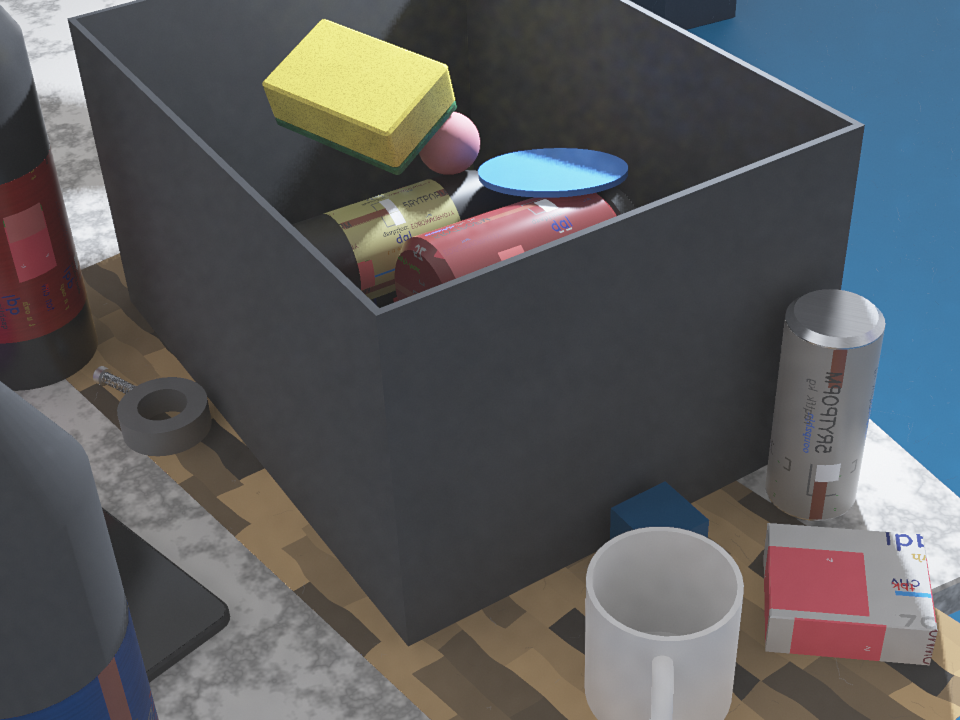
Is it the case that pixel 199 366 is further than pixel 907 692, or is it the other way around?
pixel 199 366

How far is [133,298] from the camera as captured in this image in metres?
1.030

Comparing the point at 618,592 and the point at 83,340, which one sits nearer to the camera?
the point at 618,592

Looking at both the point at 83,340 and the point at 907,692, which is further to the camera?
the point at 83,340

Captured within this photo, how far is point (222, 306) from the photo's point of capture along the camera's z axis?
0.840 meters

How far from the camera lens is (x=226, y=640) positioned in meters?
0.778

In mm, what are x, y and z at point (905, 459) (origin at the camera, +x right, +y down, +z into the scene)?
(262, 61, 876)

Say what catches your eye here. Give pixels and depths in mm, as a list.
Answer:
- ball [452,146]: 888 mm

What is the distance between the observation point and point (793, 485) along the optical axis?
820mm

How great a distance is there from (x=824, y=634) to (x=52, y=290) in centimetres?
53.1

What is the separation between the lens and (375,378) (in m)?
0.665

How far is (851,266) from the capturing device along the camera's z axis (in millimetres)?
2450

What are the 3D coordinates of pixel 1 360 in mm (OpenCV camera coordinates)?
(-318, 0, 946)

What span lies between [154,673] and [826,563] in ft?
1.196

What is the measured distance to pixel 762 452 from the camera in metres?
0.865

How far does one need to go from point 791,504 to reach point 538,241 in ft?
0.697

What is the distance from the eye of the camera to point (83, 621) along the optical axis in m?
0.543

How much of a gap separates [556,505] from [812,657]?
157mm
